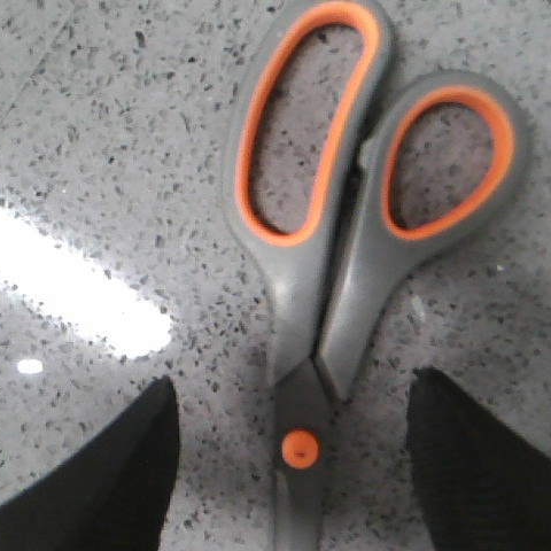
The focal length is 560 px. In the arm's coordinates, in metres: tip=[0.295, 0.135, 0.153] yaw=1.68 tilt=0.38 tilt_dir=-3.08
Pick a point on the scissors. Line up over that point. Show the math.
Scissors: pixel (324, 321)
Where the gripper would land: (299, 384)
Error right in the image ≈ 0.007 m
Error up in the image ≈ 0.017 m
Image right, in the arm's axes = (cos(yaw), sin(yaw)) = (cos(1.68), sin(1.68)) = (-0.109, 0.994)
Image up, in the arm's axes = (-sin(yaw), cos(yaw)) = (-0.994, -0.109)
Move = error right × image right + error up × image up = 0.007 × (-0.109, 0.994) + 0.017 × (-0.994, -0.109) = (-0.018, 0.005) m
Goal = tip + move = (0.295, 0.135) + (-0.018, 0.005) = (0.277, 0.140) m
Distance to move = √((-0.018)² + 0.005²) = 0.019 m
Lined up to begin with (within 0.02 m)? 0.019 < 0.02, so yes
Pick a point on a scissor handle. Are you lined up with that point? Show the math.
Scissor handle: pixel (293, 258)
Where the gripper would land: (299, 384)
Error right in the image ≈ -0.001 m
Error up in the image ≈ 0.034 m
Image right, in the arm's axes = (cos(yaw), sin(yaw)) = (cos(1.68), sin(1.68)) = (-0.109, 0.994)
Image up, in the arm's axes = (-sin(yaw), cos(yaw)) = (-0.994, -0.109)
Move = error right × image right + error up × image up = -0.001 × (-0.109, 0.994) + 0.034 × (-0.994, -0.109) = (-0.034, -0.005) m
Goal = tip + move = (0.295, 0.135) + (-0.034, -0.005) = (0.261, 0.130) m
Distance to move = √((-0.034)² + (-0.005)²) = 0.034 m
Lined up (within 0.02 m)? 0.034 ≥ 0.02, so no
